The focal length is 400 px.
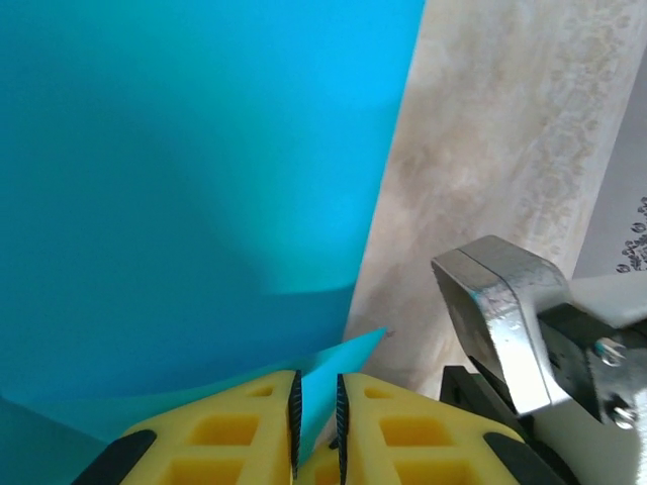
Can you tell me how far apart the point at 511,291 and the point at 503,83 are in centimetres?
11.5

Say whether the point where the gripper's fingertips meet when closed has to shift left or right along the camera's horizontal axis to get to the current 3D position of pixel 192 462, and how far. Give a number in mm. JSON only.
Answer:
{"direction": "left", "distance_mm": 19}

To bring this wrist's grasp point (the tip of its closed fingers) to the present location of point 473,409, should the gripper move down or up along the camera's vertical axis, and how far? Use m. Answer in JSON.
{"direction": "down", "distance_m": 0.026}

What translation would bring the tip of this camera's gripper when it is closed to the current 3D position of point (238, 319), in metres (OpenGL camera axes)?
(-0.020, 0.016, -0.003)

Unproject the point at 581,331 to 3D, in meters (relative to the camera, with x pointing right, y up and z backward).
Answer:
(0.061, -0.020, -0.091)

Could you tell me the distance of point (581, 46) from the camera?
241mm

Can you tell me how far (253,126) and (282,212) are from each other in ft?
0.07

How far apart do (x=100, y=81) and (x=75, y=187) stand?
0.02m

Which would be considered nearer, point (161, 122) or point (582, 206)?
point (161, 122)

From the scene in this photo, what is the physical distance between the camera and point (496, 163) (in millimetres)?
194

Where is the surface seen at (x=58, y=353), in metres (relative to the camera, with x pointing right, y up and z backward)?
(-0.045, -0.019, -0.068)

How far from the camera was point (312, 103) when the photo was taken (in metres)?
0.10

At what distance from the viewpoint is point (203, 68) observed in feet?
0.24

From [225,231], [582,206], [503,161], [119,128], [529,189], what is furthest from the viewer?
[582,206]

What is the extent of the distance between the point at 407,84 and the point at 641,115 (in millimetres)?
520

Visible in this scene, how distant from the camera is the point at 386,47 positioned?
0.11m

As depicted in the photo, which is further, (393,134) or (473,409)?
(473,409)

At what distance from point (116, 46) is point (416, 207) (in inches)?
4.38

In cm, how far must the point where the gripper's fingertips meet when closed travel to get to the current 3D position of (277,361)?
2.3

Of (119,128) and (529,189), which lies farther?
(529,189)

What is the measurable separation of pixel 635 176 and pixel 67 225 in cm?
61.8

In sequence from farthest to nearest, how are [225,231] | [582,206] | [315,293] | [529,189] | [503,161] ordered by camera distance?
[582,206], [529,189], [503,161], [315,293], [225,231]

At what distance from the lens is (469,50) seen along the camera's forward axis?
0.14 m

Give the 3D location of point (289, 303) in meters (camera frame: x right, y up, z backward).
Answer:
(-0.008, -0.016, -0.111)

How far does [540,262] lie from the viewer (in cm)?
10.4

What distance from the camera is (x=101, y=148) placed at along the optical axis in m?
0.06

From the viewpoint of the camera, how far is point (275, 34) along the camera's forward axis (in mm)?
82
